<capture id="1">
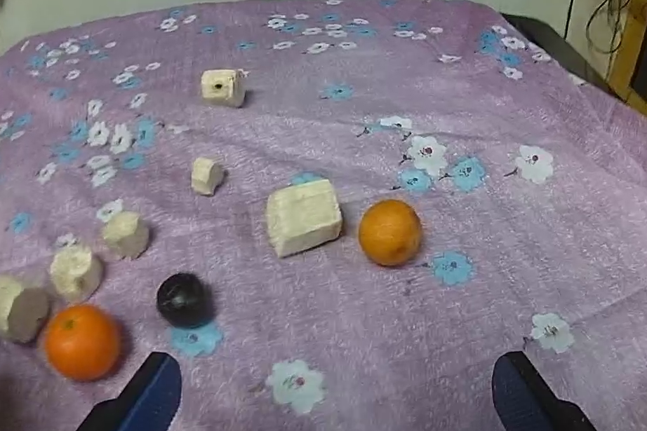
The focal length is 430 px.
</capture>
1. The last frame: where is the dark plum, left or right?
left
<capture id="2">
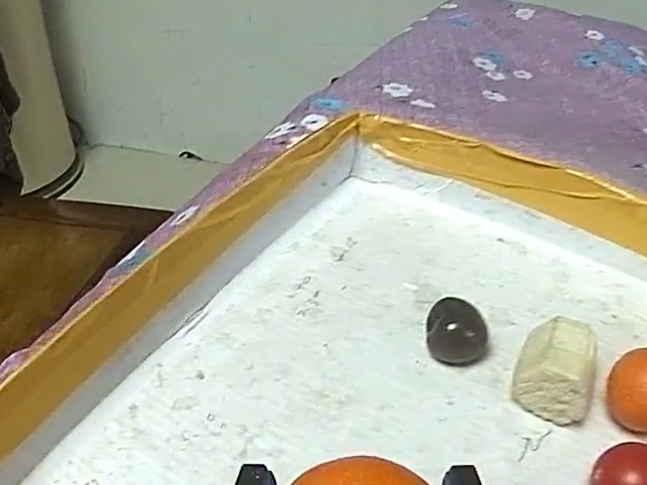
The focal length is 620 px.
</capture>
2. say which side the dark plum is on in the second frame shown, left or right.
right
